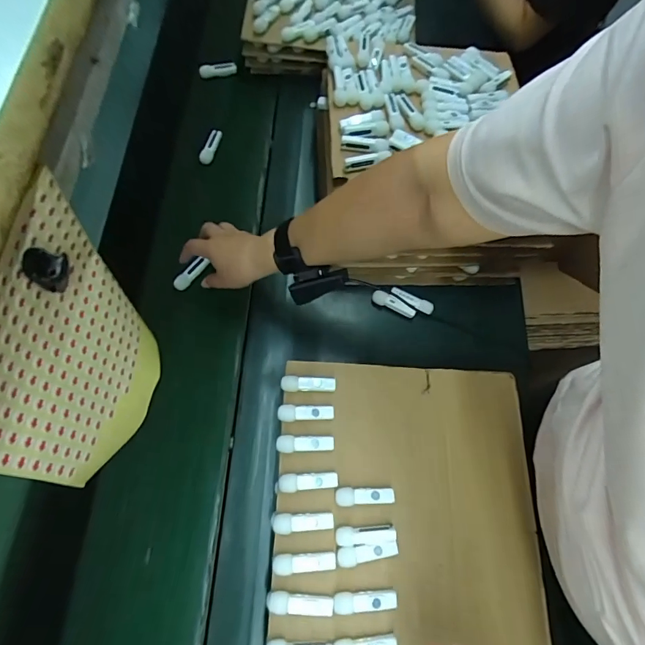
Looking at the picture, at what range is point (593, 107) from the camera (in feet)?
0.653

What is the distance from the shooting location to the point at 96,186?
3.463 ft

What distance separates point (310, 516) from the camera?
44.3 cm

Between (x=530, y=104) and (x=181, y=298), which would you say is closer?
(x=530, y=104)

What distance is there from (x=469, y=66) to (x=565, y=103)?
496 mm

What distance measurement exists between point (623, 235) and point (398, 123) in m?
0.431

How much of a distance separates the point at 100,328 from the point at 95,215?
3.516 feet

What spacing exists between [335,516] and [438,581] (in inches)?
5.23

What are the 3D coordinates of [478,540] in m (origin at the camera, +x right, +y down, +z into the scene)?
(0.179, 0.251, 0.467)

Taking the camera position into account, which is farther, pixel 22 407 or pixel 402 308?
pixel 402 308

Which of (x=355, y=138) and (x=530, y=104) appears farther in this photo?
(x=355, y=138)

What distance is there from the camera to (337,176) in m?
0.550

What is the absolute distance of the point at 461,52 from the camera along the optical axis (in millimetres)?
630

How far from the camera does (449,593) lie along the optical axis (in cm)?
44.3

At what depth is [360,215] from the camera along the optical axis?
36.5cm

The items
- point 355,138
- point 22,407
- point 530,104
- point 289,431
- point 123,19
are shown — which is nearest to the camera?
point 22,407

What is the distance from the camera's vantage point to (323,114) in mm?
643

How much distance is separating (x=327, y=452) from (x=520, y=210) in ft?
1.074

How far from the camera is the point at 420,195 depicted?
1.068 feet

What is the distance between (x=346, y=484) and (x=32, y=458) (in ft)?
1.199

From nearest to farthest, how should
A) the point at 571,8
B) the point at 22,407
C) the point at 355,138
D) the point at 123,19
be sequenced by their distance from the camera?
the point at 22,407
the point at 123,19
the point at 355,138
the point at 571,8

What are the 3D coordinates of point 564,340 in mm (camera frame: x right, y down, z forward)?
(428, 32, 717)

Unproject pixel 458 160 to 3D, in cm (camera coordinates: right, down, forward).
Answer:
(9.5, -11.3, 28.4)
